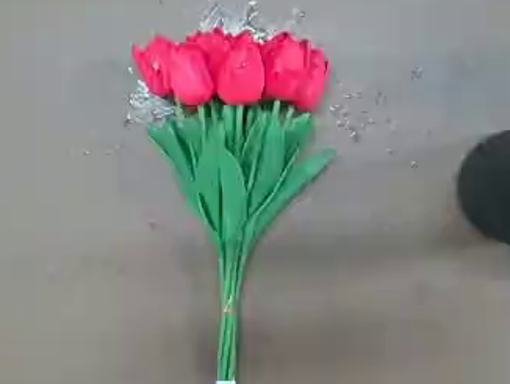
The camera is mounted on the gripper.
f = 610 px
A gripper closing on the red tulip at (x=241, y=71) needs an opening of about 3.4 centimeters.
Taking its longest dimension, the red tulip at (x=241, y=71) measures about 5.7 centimeters.
